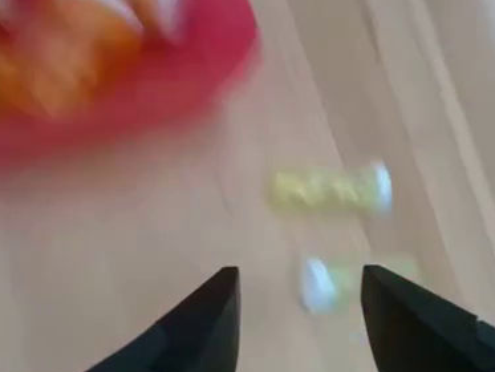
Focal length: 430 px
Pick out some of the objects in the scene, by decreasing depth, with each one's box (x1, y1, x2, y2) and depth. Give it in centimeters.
- small yellow bottle: [271, 162, 393, 213], 25.6 cm
- small yellow bottle: [301, 254, 421, 315], 24.3 cm

